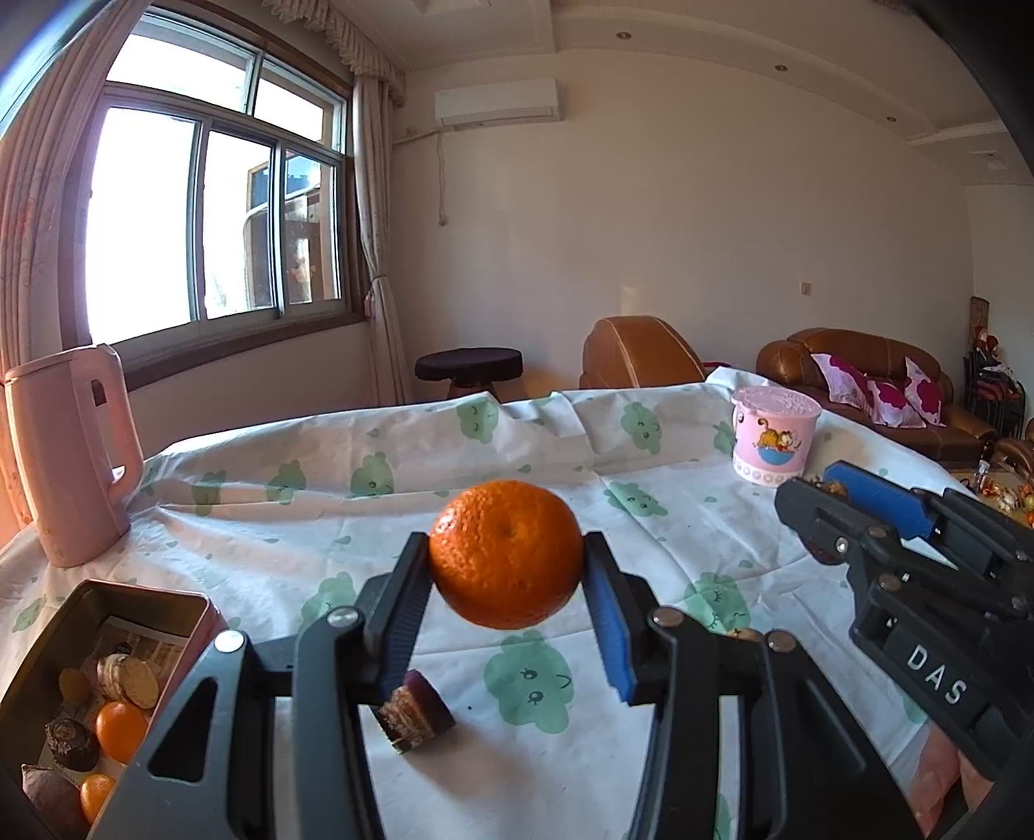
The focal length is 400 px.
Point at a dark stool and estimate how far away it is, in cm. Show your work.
Position in the image: (472, 369)
Endpoints: (415, 372), (521, 373)
Span in pixels = √((521 − 415)² + (373 − 372)²) = 106 px
True span ≈ 57.2 cm
Depth = focal length × true span / span in pixels = 400 × 57.2 / 106 = 215.8 cm
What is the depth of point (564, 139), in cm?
193.2
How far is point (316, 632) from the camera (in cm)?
6.8
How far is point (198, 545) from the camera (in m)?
0.270
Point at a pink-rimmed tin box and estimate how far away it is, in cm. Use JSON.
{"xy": [773, 421], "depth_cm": 31.2}
